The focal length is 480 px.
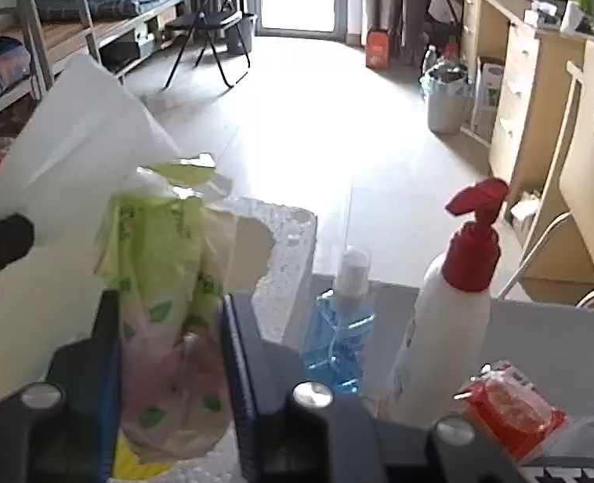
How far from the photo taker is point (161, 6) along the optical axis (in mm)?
2796

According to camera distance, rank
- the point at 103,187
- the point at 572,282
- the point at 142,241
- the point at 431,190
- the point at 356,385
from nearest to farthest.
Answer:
the point at 142,241 < the point at 103,187 < the point at 356,385 < the point at 572,282 < the point at 431,190

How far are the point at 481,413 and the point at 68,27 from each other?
2597 mm

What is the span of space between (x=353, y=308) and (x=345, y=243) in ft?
4.605

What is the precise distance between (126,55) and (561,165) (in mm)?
2545

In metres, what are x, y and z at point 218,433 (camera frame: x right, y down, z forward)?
(-0.018, 0.050, 0.118)

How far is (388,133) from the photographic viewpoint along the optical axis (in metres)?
2.335

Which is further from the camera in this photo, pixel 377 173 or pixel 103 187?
pixel 377 173

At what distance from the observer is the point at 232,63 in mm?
3009

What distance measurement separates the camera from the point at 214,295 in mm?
118

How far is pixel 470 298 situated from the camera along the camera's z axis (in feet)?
0.738

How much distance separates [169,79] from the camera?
2.712 m

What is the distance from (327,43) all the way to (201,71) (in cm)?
110.8

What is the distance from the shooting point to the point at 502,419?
30.3cm

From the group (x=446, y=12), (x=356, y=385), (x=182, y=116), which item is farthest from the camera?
(x=446, y=12)

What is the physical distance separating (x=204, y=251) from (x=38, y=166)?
0.104 metres

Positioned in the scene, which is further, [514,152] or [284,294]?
[514,152]

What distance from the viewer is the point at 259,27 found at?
11.687 ft

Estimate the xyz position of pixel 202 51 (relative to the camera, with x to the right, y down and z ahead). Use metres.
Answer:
(-0.616, -1.303, 3.075)

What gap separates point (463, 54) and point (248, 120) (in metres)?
1.318

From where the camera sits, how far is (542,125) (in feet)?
5.053

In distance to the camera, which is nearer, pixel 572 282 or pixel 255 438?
pixel 255 438

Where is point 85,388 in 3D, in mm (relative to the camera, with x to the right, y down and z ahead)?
(-37, 28, 80)
